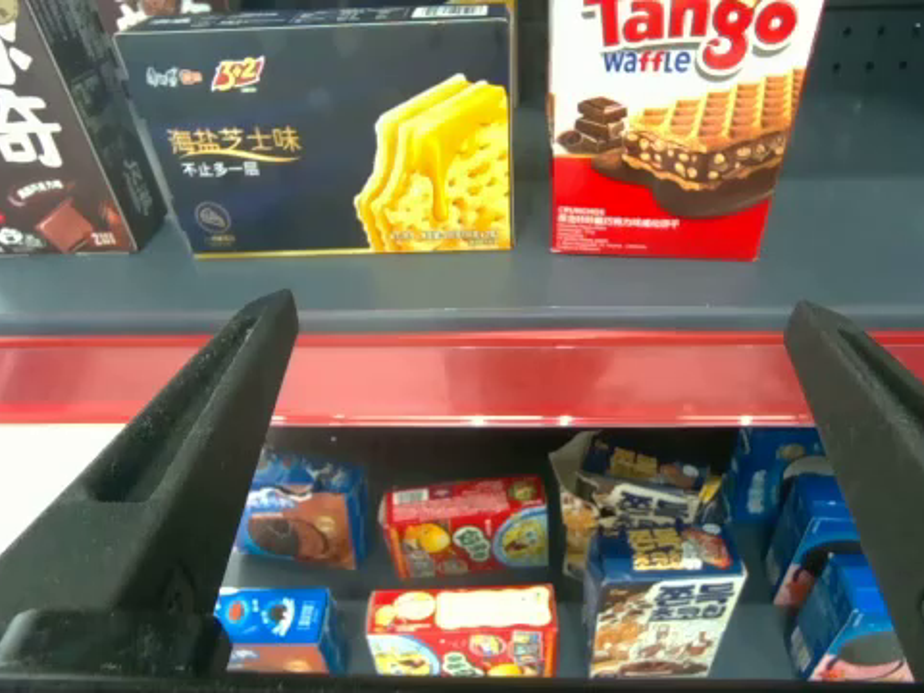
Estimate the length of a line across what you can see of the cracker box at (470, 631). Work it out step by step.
True size ≈ 15.0 cm
Edges: (366, 631), (557, 631)
Size in the image = 557 - 366 = 191 px
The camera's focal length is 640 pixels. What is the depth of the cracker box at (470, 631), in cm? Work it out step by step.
Distance from the camera = focal length × true size / size in the image = 640 × 15.0 / 191 = 50.3 cm
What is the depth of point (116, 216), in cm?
31.6
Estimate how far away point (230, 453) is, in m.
0.099
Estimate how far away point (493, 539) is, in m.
0.599
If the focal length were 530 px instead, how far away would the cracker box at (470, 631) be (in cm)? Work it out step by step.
Distance from the camera = focal length × true size / size in the image = 530 × 15.0 / 191 = 41.6 cm
